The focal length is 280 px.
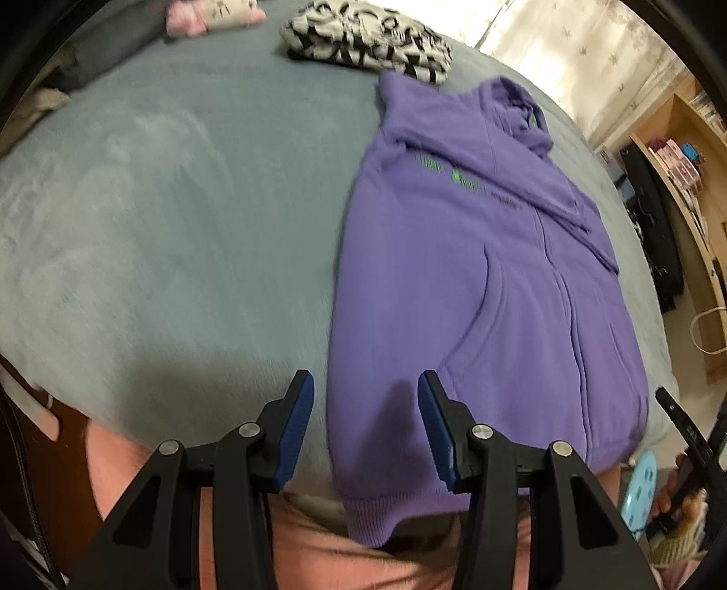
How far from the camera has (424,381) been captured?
0.364 feet

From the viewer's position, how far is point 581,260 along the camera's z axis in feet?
0.987

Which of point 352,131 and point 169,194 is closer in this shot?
point 169,194

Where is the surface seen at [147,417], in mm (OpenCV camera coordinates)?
(-115, 60, 110)

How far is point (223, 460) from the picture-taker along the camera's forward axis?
61 mm

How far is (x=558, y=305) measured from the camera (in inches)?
8.89

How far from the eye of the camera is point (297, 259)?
6.90 inches

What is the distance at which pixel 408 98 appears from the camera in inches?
11.60

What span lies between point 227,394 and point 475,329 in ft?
0.523

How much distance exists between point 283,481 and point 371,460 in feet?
0.246

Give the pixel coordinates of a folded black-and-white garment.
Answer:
[368,41]

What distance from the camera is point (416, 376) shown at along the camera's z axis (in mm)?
153

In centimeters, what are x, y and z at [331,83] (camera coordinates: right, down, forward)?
(-4.1, -30.7, 29.2)

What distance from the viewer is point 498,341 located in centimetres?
18.0

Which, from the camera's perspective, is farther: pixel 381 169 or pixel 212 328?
pixel 381 169

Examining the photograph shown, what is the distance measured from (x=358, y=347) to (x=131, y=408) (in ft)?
0.450

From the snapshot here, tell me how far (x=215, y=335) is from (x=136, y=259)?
8.0 cm
